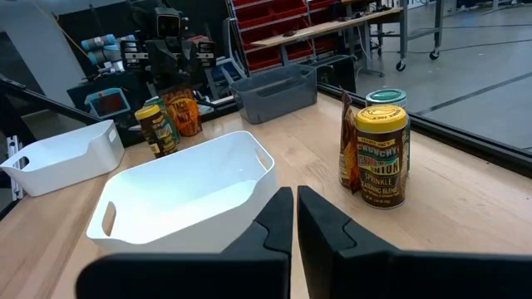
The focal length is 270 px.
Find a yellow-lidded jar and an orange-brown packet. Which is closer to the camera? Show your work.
Yellow-lidded jar: at (381, 120), depth ≈ 25.8 cm
Orange-brown packet: at (347, 169), depth ≈ 32.5 cm
Depths: 25.8 < 32.5
Closer: yellow-lidded jar
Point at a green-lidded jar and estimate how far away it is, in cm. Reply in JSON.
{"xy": [385, 96], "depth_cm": 31.1}
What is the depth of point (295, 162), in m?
0.434
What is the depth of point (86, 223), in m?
0.416
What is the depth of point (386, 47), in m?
4.019
